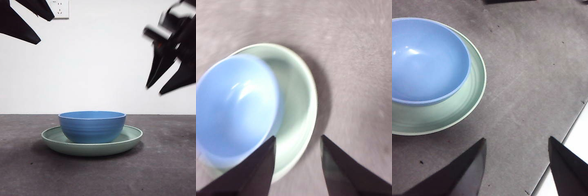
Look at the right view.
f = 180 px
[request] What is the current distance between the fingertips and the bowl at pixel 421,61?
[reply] 23.5 centimetres
